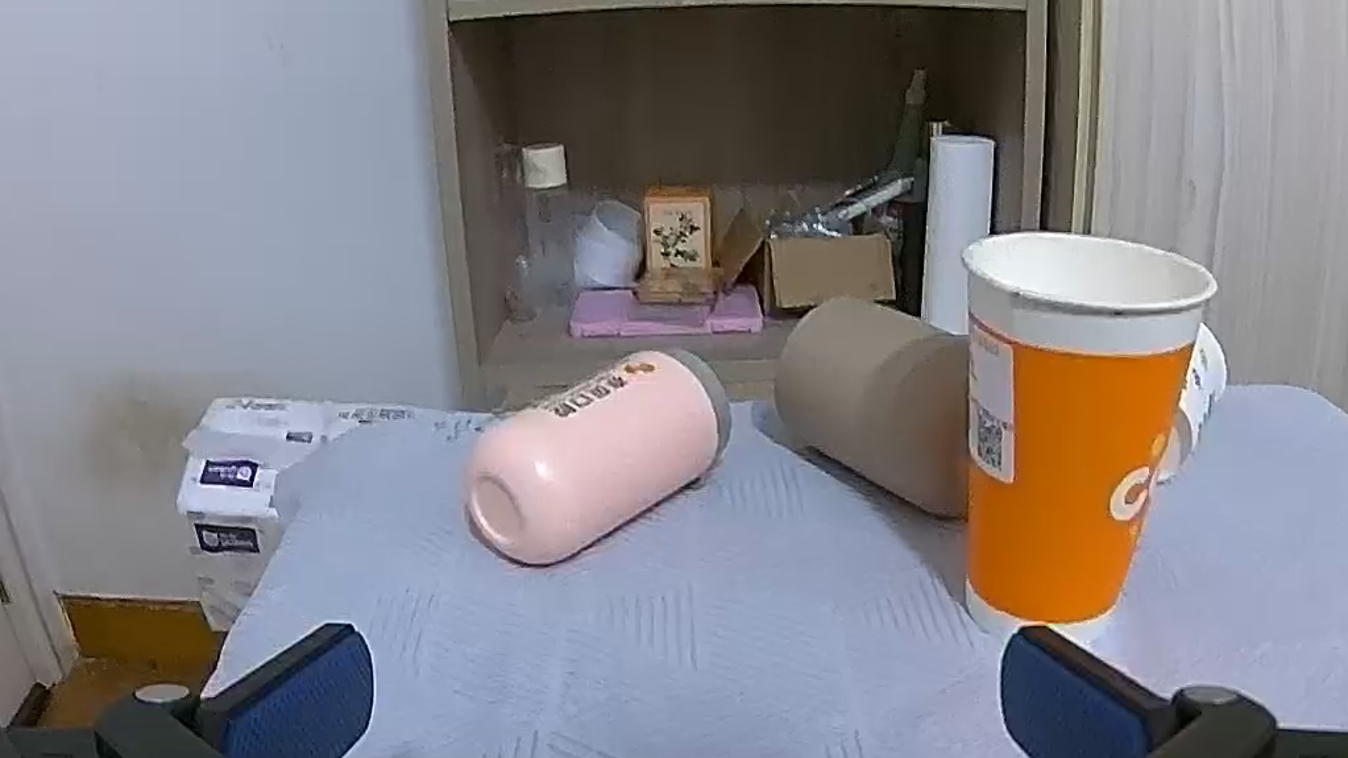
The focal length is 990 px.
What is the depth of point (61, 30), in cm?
101.2
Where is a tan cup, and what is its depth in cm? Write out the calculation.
Location: (874, 394)
Edge pixels: (856, 475), (914, 318)
Size in pixels = sqrt((914 - 856)**2 + (475 - 318)**2) = 167 px
Actual size ~ 7.4 cm
Distance from the camera = focal length * actual size / size in pixels = 990 * 7.4 / 167 = 43.9 cm
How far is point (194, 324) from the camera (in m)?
1.176
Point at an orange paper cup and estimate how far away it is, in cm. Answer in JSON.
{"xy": [1074, 435], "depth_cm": 29.3}
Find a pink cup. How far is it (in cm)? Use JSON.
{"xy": [590, 454], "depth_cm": 38.3}
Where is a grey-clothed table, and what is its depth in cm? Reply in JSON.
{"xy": [664, 672], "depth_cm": 33.0}
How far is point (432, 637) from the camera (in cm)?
35.0
